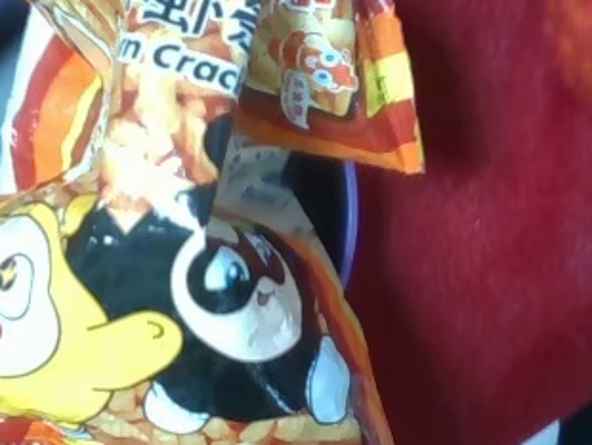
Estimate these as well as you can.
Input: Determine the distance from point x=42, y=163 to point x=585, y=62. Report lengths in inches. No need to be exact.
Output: About 6 inches
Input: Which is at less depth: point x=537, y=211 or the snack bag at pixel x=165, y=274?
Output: The snack bag at pixel x=165, y=274
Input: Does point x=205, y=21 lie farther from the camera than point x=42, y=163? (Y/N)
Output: N
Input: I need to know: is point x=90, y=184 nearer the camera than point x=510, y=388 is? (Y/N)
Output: Y
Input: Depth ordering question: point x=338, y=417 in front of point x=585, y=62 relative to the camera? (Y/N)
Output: Y
